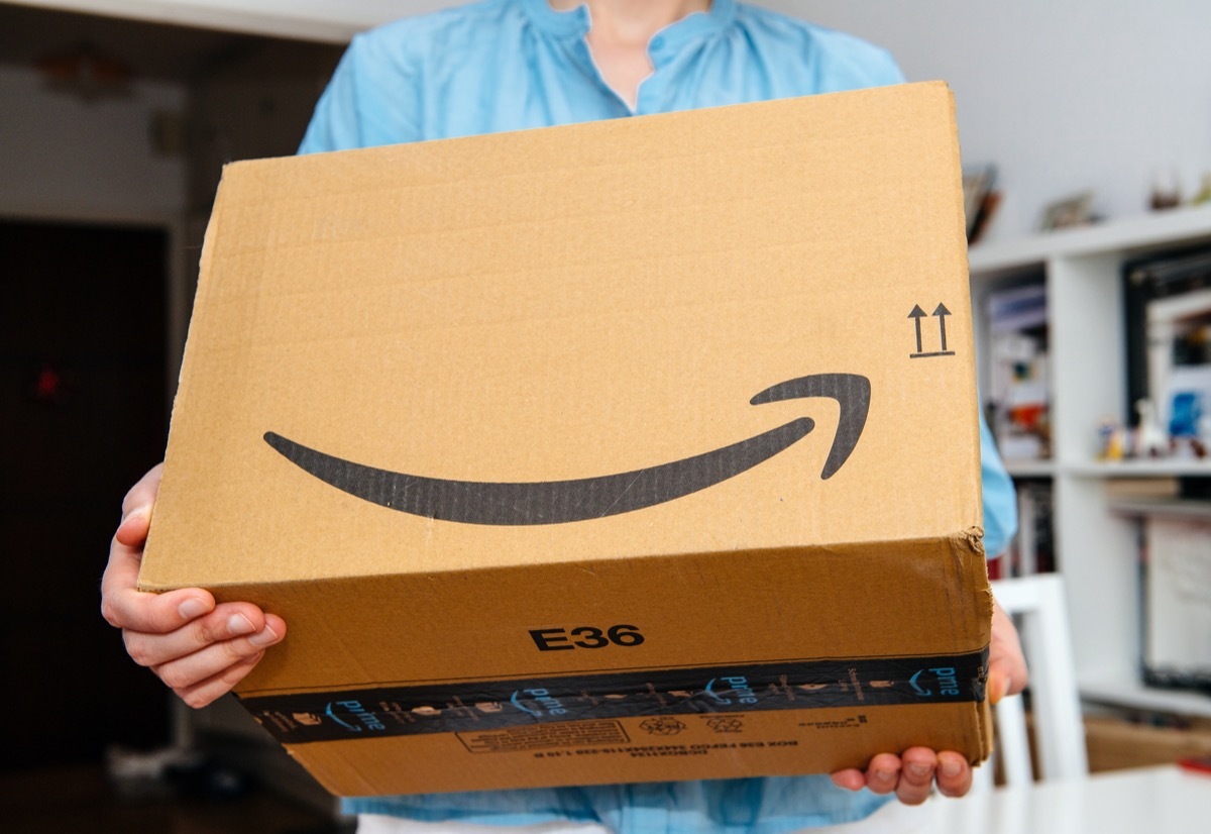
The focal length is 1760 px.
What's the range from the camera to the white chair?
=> 2.47 m
